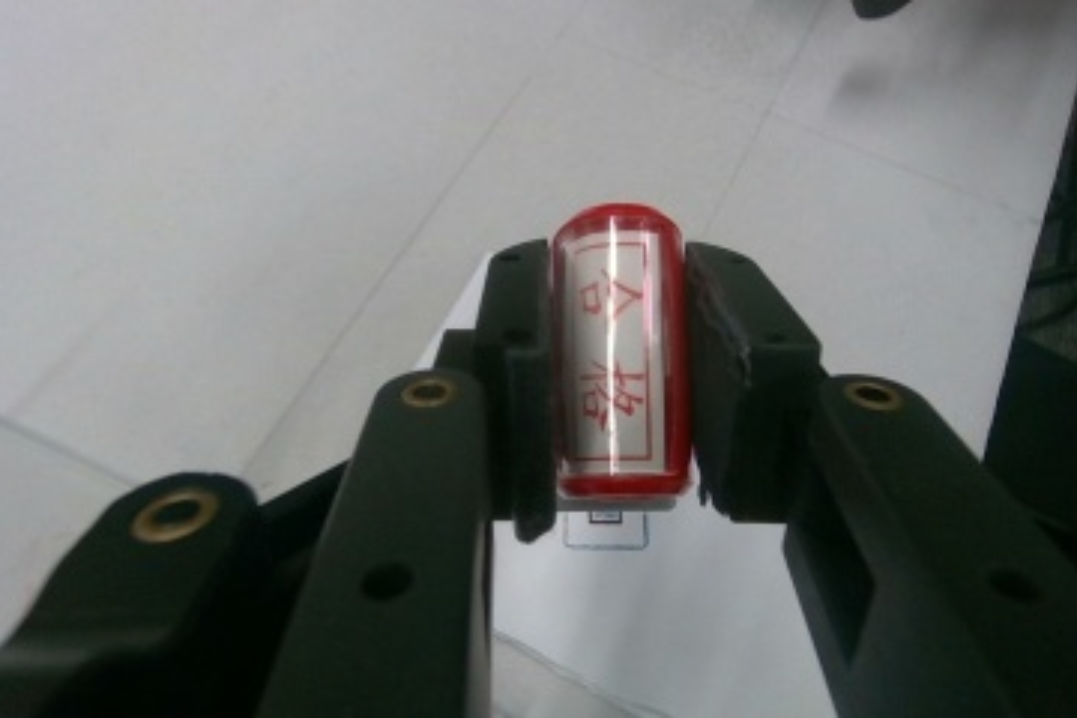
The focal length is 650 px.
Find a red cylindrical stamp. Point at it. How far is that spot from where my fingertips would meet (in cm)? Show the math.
Where the fingertips would meet: pixel (600, 331), depth: about 10.8 cm
Red cylindrical stamp: pixel (620, 435), depth: about 10.2 cm
Forward = object depth - fingertip depth = 10.2 - 10.8 = -0.6 cm
Right of the fingertips: about 0.3 cm
Down from the fingertips: about 1.7 cm
Total distance = sqrt(forward^2 + right^2 + down^2) = sqrt((-0.6)^2 + 0.3^2 + 1.7^2) = 1.8 cm
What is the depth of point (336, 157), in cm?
24.3
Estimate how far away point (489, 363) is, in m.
0.087
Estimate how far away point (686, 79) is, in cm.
26.2
